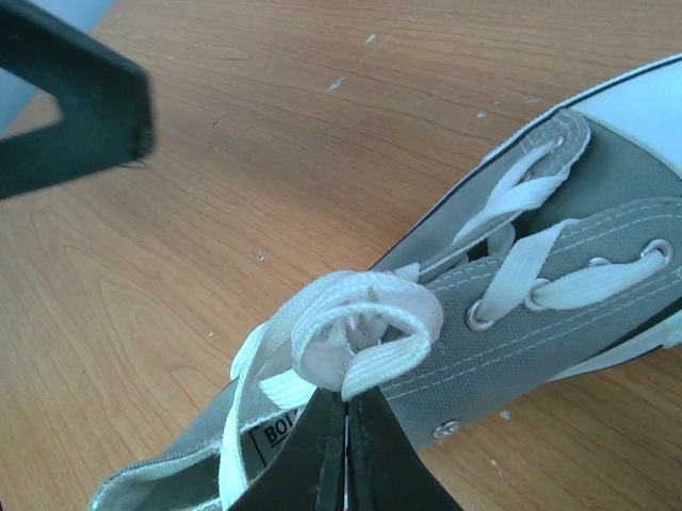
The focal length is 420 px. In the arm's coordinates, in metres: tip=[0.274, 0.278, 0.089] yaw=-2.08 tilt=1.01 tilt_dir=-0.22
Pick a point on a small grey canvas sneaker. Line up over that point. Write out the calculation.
Small grey canvas sneaker: at (538, 277)
Going straight down, the gripper lands at: (346, 402)
Gap right in the picture ~ 0.046 m
Gap up in the picture ~ 0.031 m
Picture right, in the arm's axes = (cos(yaw), sin(yaw)) = (cos(-2.08), sin(-2.08)) = (-0.487, -0.873)
Picture up, in the arm's axes = (-sin(yaw), cos(yaw)) = (0.873, -0.487)
Move = gap right * picture right + gap up * picture up = 0.046 * (-0.487, -0.873) + 0.031 * (0.873, -0.487) = (0.005, -0.055) m
Target = tip + move = (0.274, 0.278) + (0.005, -0.055) = (0.279, 0.223) m
Distance to move = sqrt(0.005**2 + (-0.055)**2) = 0.055 m
Already lined up (within 0.02 m)? 0.055 >= 0.02, so no
